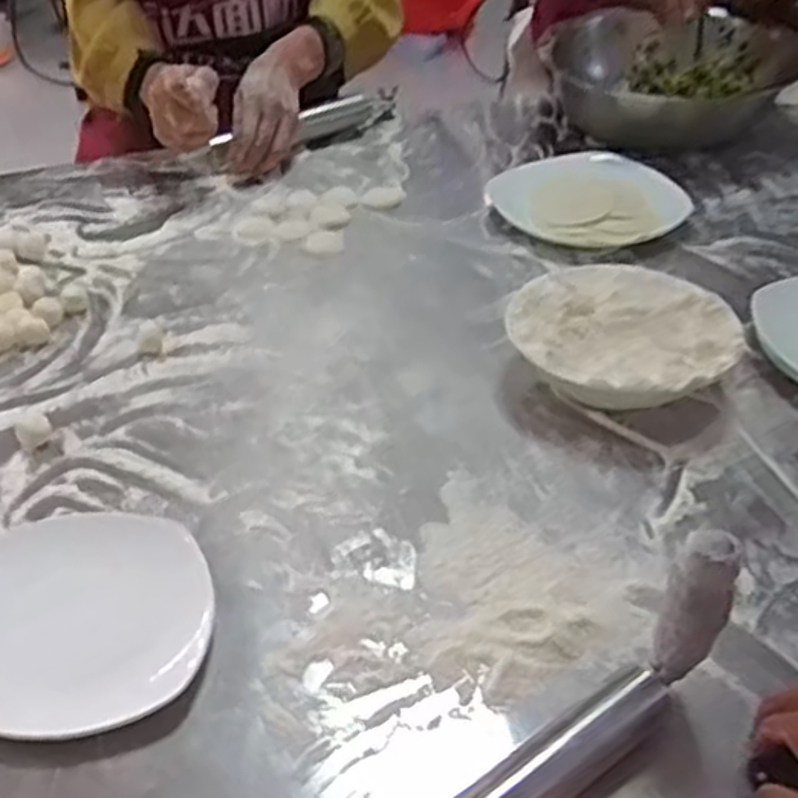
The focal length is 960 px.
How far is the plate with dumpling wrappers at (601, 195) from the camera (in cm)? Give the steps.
Opposite edges: (485, 202), (692, 202)
Real span ≈ 21.4 cm
Apparent span = 692 − 485 = 207 px
Depth = focal length × real span / apparent span = 960 × 21.4 / 207 = 99.2 cm
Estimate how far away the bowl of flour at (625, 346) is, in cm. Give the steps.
Opposite edges: (507, 337), (746, 337)
Real span ≈ 19.5 cm
Apparent span = 746 − 507 = 239 px
Depth = focal length × real span / apparent span = 960 × 19.5 / 239 = 78.3 cm
